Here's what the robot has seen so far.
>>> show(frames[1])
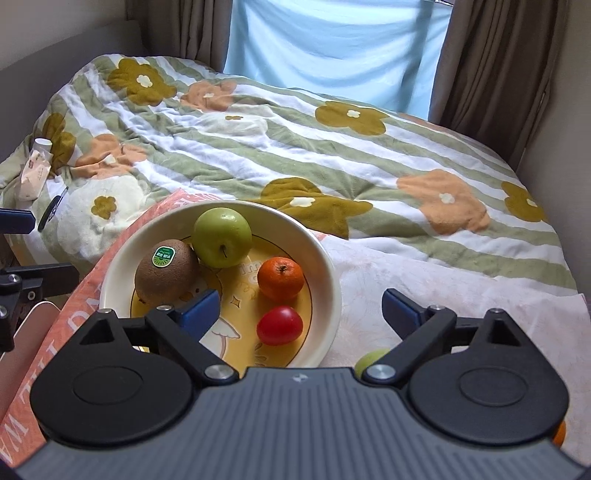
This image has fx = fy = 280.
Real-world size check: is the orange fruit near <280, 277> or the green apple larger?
green apple
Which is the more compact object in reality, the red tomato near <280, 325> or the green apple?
red tomato
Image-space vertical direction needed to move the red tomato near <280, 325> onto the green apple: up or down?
up
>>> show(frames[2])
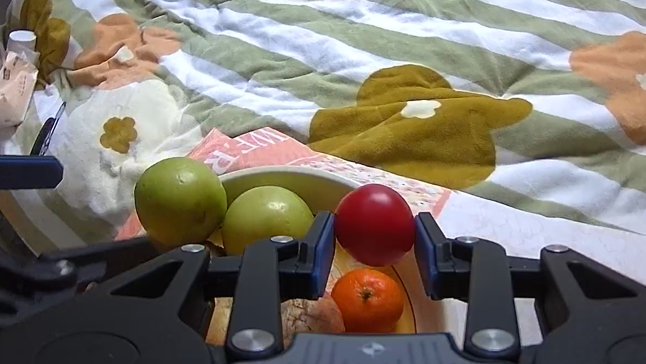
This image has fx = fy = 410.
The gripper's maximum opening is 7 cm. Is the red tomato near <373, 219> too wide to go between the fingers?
no
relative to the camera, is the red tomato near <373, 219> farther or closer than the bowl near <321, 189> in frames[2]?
closer
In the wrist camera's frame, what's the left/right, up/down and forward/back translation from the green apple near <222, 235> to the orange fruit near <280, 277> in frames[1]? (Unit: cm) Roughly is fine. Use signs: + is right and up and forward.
[5, -3, 0]
